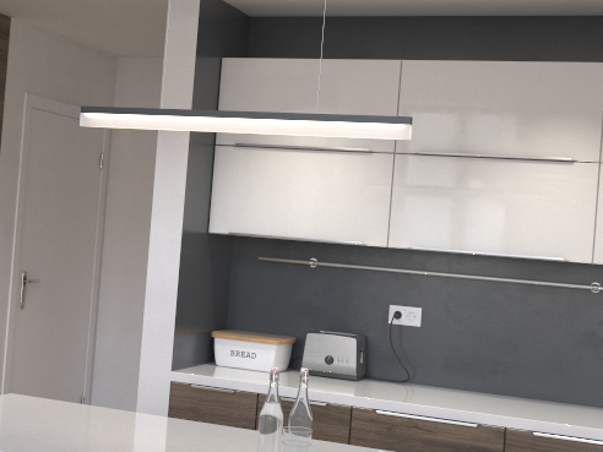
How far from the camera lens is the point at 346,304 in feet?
16.4

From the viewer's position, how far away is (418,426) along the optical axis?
428 cm

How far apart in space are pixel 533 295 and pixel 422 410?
0.82 m

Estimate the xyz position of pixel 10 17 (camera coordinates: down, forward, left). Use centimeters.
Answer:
(-110, 562, 153)

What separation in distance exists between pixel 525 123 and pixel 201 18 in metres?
1.43

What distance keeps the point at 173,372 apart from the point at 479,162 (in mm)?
1557

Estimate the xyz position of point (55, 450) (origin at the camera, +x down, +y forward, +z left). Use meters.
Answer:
(0.60, 2.88, 0.66)

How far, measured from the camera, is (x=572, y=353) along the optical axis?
4700 mm

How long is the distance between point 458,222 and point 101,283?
2.93 m

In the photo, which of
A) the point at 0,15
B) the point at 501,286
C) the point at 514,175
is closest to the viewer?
the point at 514,175

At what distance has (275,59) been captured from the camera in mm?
4813

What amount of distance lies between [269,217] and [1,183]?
1676 mm

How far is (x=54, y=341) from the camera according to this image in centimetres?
627

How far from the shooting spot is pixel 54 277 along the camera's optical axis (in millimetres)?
6217

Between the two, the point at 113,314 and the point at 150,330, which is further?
the point at 113,314

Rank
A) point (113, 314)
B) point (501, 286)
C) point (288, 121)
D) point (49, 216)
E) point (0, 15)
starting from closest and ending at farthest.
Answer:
point (288, 121) → point (501, 286) → point (0, 15) → point (49, 216) → point (113, 314)

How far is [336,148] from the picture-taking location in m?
4.70

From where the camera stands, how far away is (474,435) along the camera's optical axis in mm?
4215

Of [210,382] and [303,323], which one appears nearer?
[210,382]

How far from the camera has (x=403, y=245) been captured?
182 inches

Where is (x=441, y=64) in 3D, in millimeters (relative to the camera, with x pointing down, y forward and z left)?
(-675, 4586, -582)

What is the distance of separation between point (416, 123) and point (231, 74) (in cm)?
88

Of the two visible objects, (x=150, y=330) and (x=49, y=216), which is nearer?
(x=150, y=330)
